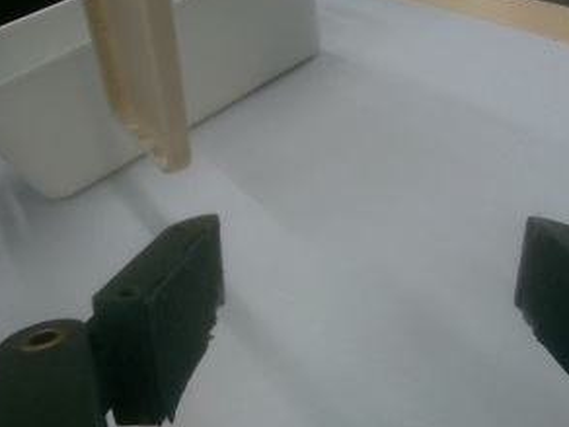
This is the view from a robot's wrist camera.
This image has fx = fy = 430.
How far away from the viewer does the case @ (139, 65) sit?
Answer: 20.2 centimetres.
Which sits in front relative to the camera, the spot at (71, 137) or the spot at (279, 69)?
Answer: The spot at (71, 137).
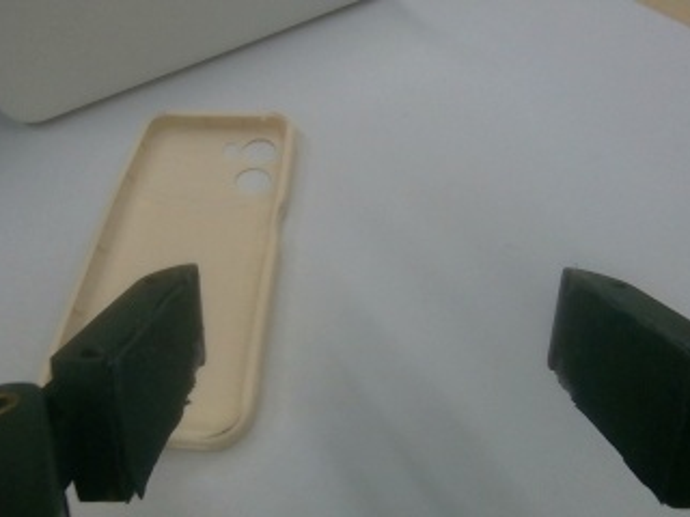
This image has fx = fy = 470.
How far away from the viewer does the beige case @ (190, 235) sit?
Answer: 21.5 centimetres.
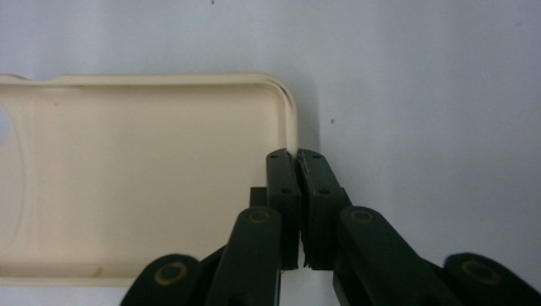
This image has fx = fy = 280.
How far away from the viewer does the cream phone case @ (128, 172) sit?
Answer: 12.3 centimetres.
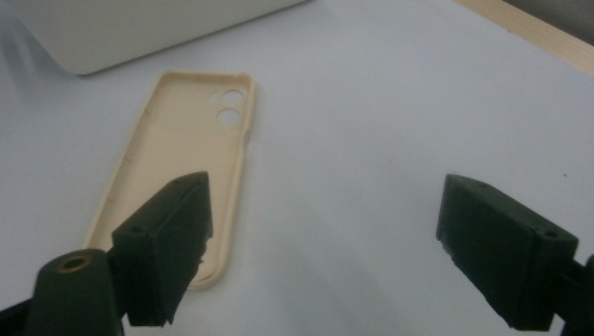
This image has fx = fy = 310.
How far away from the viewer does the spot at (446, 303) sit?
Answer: 16.6 centimetres.
